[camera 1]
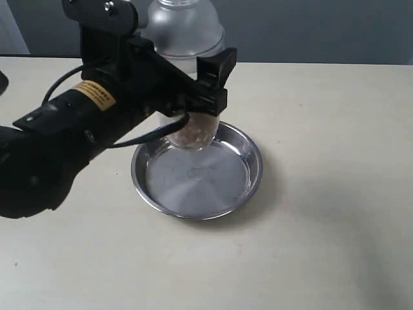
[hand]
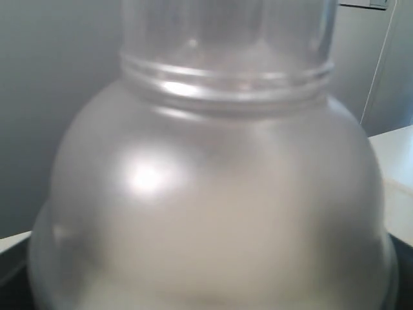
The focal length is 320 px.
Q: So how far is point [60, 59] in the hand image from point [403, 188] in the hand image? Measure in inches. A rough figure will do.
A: Close to 33 in.
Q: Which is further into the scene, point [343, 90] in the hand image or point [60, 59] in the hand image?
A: Point [343, 90] in the hand image sits farther back.
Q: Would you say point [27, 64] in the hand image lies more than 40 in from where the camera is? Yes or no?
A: No
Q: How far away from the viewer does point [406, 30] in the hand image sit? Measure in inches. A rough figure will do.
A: Close to 57 in.
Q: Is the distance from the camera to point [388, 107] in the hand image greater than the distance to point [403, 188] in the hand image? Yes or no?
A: Yes
